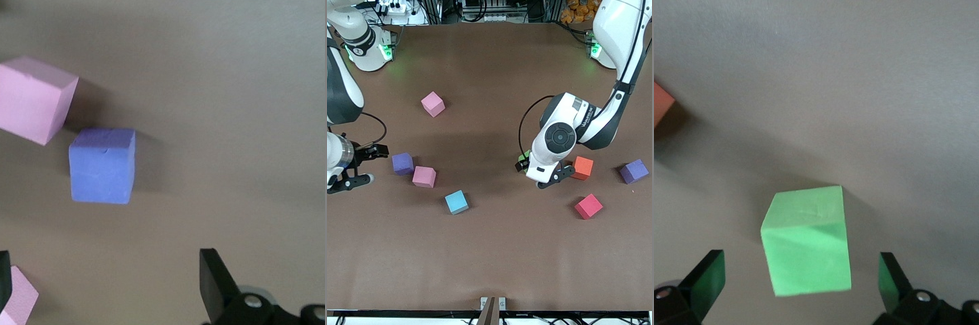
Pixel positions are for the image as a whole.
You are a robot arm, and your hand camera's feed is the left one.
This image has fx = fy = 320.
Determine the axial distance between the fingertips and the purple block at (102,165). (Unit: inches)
5.7 inches.
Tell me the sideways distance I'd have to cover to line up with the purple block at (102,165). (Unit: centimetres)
1.1 centimetres to the left.
